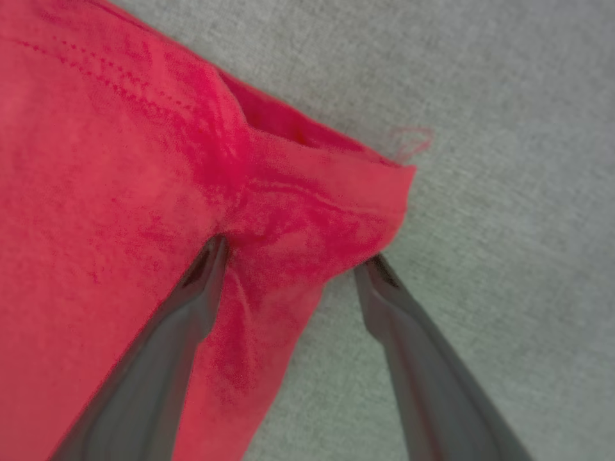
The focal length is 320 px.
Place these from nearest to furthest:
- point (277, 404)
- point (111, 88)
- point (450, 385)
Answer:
point (450, 385), point (111, 88), point (277, 404)

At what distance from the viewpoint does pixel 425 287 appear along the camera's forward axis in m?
0.10

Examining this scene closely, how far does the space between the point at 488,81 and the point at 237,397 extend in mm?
127

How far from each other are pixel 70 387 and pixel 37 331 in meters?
0.02

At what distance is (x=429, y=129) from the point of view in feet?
0.31

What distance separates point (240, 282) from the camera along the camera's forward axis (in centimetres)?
9.6

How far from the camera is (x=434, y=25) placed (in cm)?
8.9

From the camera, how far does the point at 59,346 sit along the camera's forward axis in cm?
9.8

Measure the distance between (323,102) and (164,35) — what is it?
0.05 metres

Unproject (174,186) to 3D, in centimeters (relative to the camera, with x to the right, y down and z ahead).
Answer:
(-4.0, -1.3, 9.1)

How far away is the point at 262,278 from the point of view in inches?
3.78

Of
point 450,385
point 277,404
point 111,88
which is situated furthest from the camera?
point 277,404

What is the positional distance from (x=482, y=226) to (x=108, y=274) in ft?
0.39

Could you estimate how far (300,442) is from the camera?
11.3 cm

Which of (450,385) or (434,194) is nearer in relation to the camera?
(450,385)

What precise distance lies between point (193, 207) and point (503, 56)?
101 mm

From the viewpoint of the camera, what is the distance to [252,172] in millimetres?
87

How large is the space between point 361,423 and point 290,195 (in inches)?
3.39

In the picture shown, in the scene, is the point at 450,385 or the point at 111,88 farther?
the point at 111,88

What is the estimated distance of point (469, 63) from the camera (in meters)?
0.09

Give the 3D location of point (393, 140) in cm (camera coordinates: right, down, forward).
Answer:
(2.5, -2.6, 9.2)

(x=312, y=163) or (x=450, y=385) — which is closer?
(x=450, y=385)

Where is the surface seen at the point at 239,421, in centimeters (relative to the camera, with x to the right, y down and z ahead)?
(-2.4, 6.7, 10.9)
